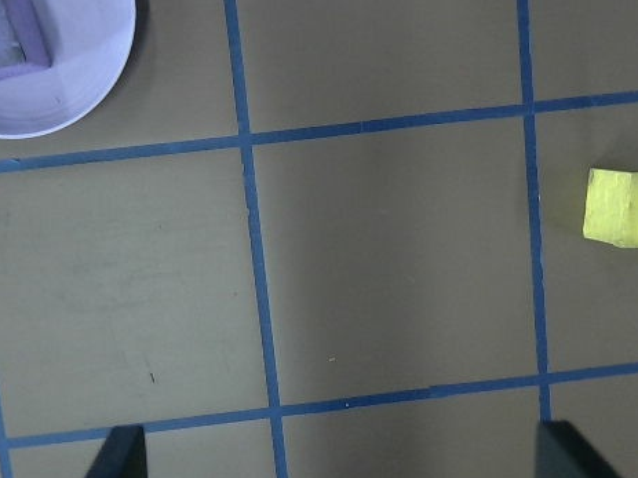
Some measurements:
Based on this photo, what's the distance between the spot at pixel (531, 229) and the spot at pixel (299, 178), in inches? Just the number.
8.1

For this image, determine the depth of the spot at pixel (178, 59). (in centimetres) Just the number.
51.3

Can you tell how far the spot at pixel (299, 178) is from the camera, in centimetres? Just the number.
53.7

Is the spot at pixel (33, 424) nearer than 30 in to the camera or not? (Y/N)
Y

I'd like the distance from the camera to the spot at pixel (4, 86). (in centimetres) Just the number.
50.2

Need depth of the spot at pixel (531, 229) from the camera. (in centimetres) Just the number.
55.9

